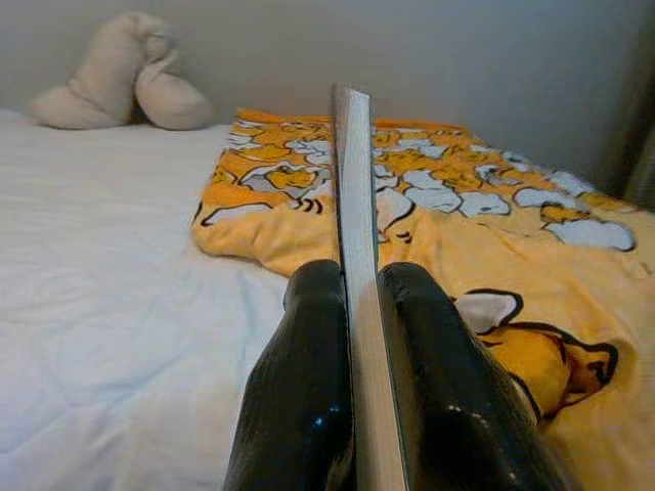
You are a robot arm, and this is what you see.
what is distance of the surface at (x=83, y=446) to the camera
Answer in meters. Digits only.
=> 0.295
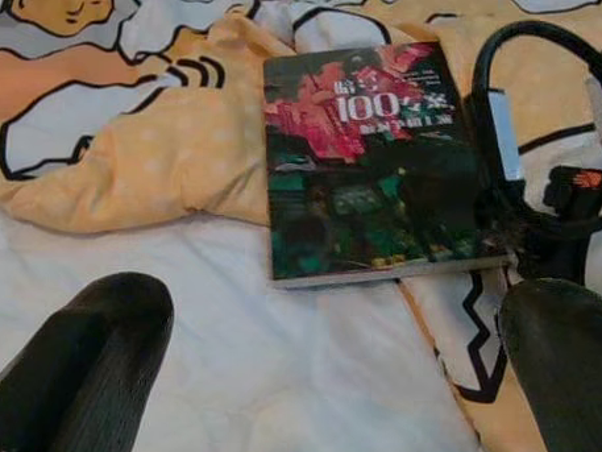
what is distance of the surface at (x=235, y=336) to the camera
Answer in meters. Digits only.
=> 0.297
